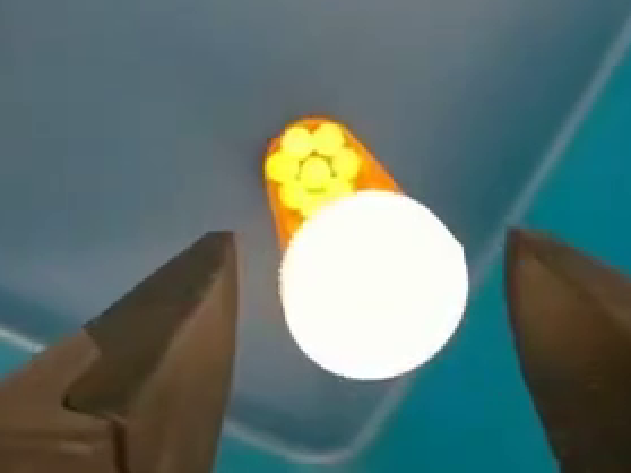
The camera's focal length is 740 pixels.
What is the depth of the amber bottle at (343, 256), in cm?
10.6
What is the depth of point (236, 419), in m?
0.18
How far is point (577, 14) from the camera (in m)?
0.17
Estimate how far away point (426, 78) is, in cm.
16.6
